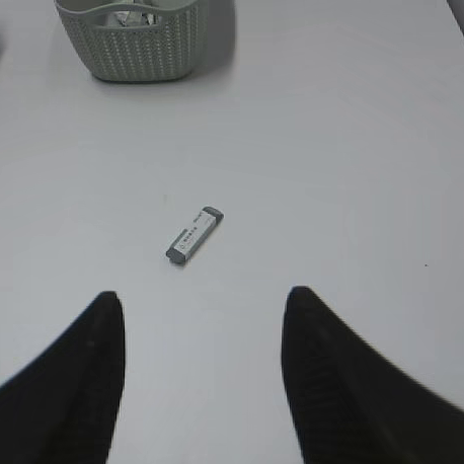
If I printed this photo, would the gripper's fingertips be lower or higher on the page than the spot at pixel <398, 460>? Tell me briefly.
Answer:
In the photo, the gripper's fingertips appear higher than the spot at pixel <398, 460>.
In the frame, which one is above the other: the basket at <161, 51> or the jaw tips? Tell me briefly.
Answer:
In the frame, the basket at <161, 51> is above the jaw tips.
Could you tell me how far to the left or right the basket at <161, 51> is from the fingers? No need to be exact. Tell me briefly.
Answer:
My estimate is 3 centimeters left.
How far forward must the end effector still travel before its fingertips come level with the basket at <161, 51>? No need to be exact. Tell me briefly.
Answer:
42 centimeters or so.
